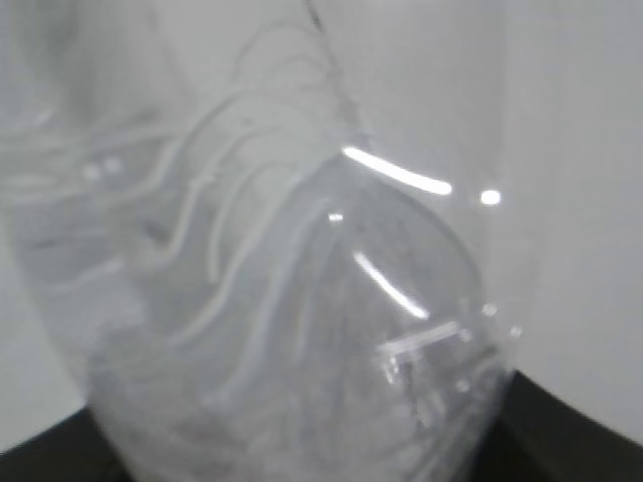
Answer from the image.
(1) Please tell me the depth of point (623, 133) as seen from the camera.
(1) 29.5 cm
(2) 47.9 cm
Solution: 1
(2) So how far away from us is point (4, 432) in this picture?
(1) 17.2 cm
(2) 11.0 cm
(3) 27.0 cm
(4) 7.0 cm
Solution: 3
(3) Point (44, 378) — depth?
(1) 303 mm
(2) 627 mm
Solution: 1
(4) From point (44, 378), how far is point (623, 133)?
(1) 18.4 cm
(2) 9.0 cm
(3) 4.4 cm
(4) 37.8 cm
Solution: 4
